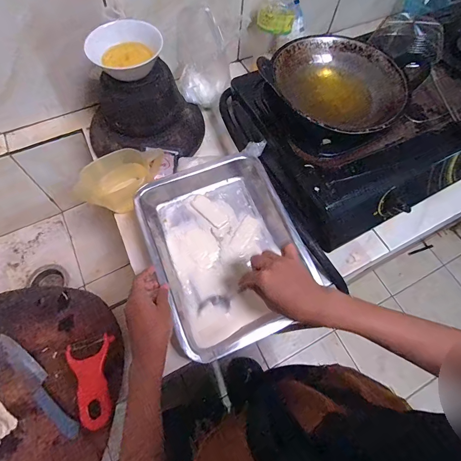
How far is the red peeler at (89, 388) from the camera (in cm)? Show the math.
Edges: (104, 334), (102, 428)
True span ~ 13.3 cm
Span in pixels = sqrt((104 - 102)**2 + (428 - 334)**2) = 94 px
Focal length ~ 310 px
Depth = focal length * true span / span in pixels = 310 * 13.3 / 94 = 43.9 cm
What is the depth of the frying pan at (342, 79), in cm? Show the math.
Edges: (256, 60), (405, 109)
True span ~ 28.5 cm
Span in pixels = sqrt((405 - 256)**2 + (109 - 60)**2) = 157 px
Depth = focal length * true span / span in pixels = 310 * 28.5 / 157 = 56.3 cm
